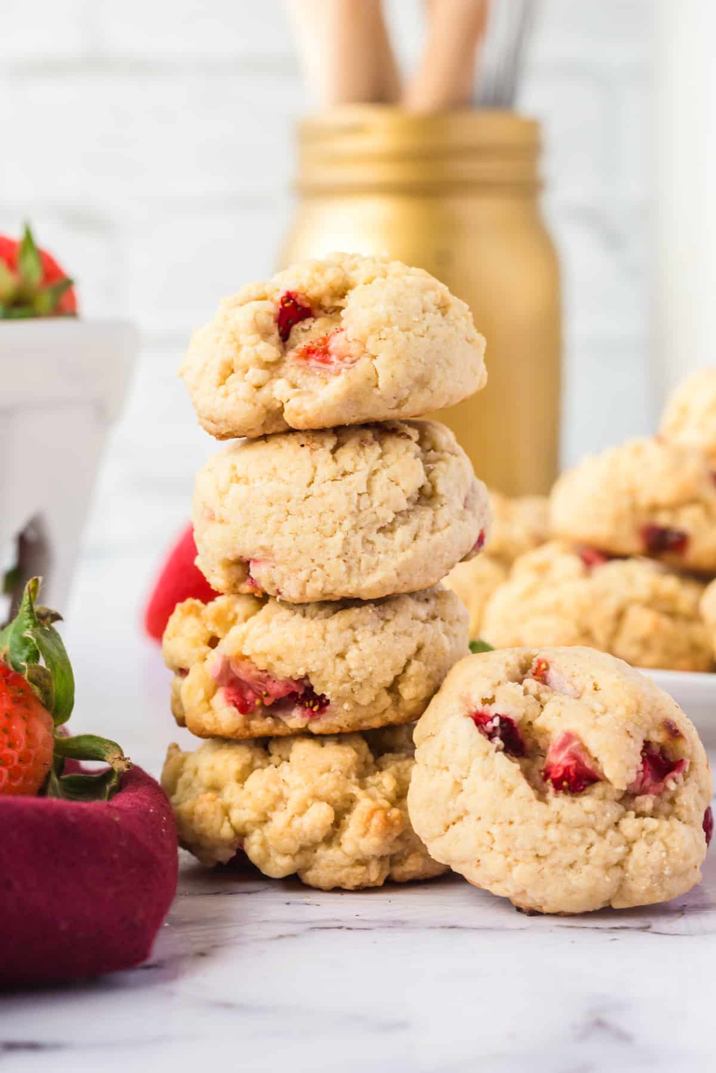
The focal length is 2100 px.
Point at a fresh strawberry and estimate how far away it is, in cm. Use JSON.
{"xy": [176, 585], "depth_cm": 58.1}
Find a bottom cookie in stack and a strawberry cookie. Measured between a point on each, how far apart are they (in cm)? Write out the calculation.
Bottom cookie in stack: pixel (302, 807), depth ~ 39.7 cm
Strawberry cookie: pixel (333, 350), depth ~ 39.0 cm
Offset across the image ~ 8.6 cm
Depth offset = 39.7 - 39.0 = 0.7 cm
Distance = sqrt(offset across the image**2 + depth offset**2) = sqrt(8.6**2 + 0.7**2) = 8.6 cm
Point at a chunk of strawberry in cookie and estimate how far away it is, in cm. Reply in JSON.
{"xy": [265, 689], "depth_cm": 39.8}
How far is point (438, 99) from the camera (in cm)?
69.6
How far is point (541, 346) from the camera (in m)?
0.714
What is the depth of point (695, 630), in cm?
50.6
